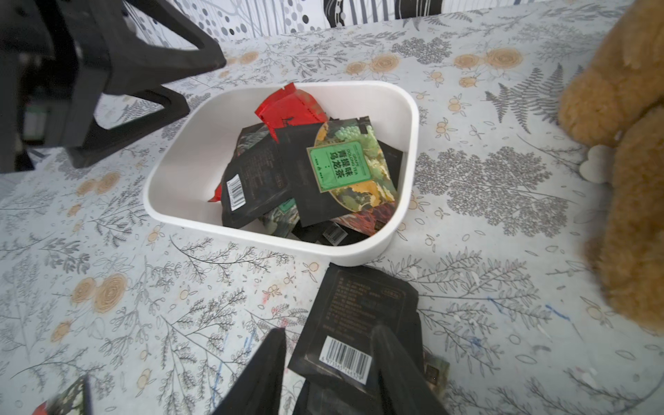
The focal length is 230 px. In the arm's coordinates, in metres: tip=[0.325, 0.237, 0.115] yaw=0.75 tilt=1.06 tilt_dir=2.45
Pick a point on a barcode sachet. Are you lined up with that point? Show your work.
Barcode sachet: at (345, 315)
Spot straight below the gripper: (357, 353)
Error right in the image ≈ -0.008 m
Error up in the image ≈ 0.024 m
Image right, in the arm's axes = (cos(yaw), sin(yaw)) = (cos(0.75), sin(0.75)) = (0.732, 0.682)
Image up, in the arm's axes = (-sin(yaw), cos(yaw)) = (-0.682, 0.732)
Move = error right × image right + error up × image up = -0.008 × (0.732, 0.682) + 0.024 × (-0.682, 0.732) = (-0.022, 0.012) m
Target = tip + move = (0.325, 0.237) + (-0.022, 0.012) = (0.303, 0.249) m
Length of the move = √((-0.022)² + 0.012²) = 0.025 m
Lined up (within 0.02 m)? 0.025 ≥ 0.02, so no
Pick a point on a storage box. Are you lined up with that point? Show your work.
Storage box: at (180, 168)
Spot straight below the gripper: (357, 353)
Error right in the image ≈ -0.175 m
Error up in the image ≈ 0.159 m
Image right, in the arm's axes = (cos(yaw), sin(yaw)) = (cos(0.75), sin(0.75)) = (0.732, 0.682)
Image up, in the arm's axes = (-sin(yaw), cos(yaw)) = (-0.682, 0.732)
Move = error right × image right + error up × image up = -0.175 × (0.732, 0.682) + 0.159 × (-0.682, 0.732) = (-0.237, -0.003) m
Target = tip + move = (0.325, 0.237) + (-0.237, -0.003) = (0.088, 0.234) m
Length of the move = √((-0.237)² + (-0.003)²) = 0.237 m
Lined up (within 0.02 m)? 0.237 ≥ 0.02, so no
